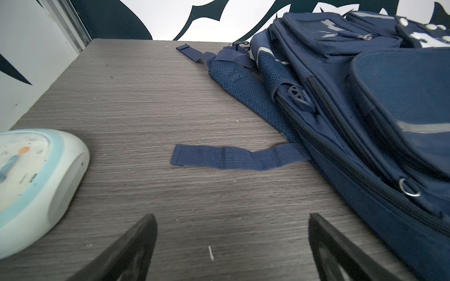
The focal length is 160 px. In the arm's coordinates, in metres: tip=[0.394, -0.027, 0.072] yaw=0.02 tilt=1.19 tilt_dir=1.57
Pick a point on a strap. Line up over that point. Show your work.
Strap: pixel (227, 157)
Where the gripper would land: (225, 244)
Offset right in the picture ~ 0.002 m
Offset up in the picture ~ 0.078 m
Picture right, in the arm's axes = (cos(yaw), sin(yaw)) = (cos(0.02), sin(0.02)) = (1.000, 0.020)
Picture up, in the arm's axes = (-sin(yaw), cos(yaw)) = (-0.020, 1.000)
Move = offset right * picture right + offset up * picture up = 0.002 * (1.000, 0.020) + 0.078 * (-0.020, 1.000) = (0.000, 0.078) m
Target = tip + move = (0.394, -0.027) + (0.000, 0.078) = (0.394, 0.051) m
Distance to move = sqrt(0.000**2 + 0.078**2) = 0.078 m
Lined up already (within 0.02 m)? 0.078 >= 0.02, so no
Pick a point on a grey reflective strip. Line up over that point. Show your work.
Grey reflective strip: pixel (414, 128)
Where the gripper would land: (225, 244)
Offset right in the picture ~ 0.164 m
Offset up in the picture ~ 0.070 m
Picture right, in the arm's axes = (cos(yaw), sin(yaw)) = (cos(0.02), sin(0.02)) = (1.000, 0.020)
Picture up, in the arm's axes = (-sin(yaw), cos(yaw)) = (-0.020, 1.000)
Move = offset right * picture right + offset up * picture up = 0.164 * (1.000, 0.020) + 0.070 * (-0.020, 1.000) = (0.163, 0.073) m
Target = tip + move = (0.394, -0.027) + (0.163, 0.073) = (0.557, 0.046) m
Distance to move = sqrt(0.163**2 + 0.073**2) = 0.179 m
Lined up already (within 0.02 m)? 0.179 >= 0.02, so no
